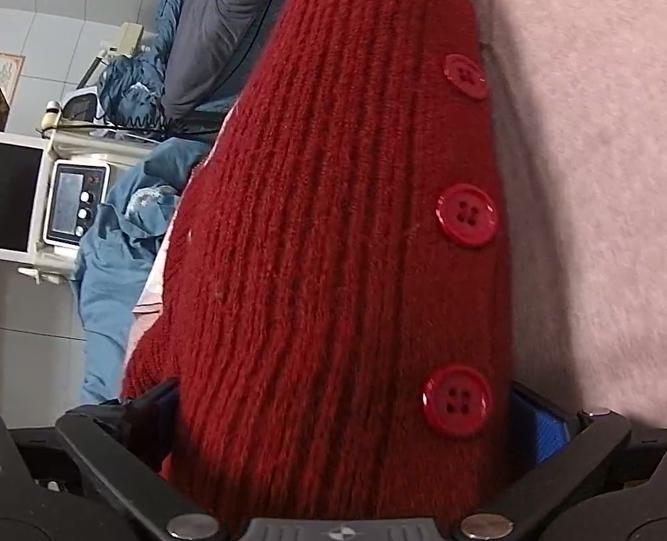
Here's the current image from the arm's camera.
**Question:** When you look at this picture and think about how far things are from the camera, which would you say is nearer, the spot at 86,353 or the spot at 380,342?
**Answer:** the spot at 380,342

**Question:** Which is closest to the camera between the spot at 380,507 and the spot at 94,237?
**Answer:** the spot at 380,507

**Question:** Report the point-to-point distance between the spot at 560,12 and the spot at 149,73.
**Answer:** about 68.0 inches

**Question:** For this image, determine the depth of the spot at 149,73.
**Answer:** about 61.9 inches

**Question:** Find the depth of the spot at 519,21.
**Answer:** about 5.6 inches

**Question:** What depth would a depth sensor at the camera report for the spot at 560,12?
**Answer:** about 5.0 inches

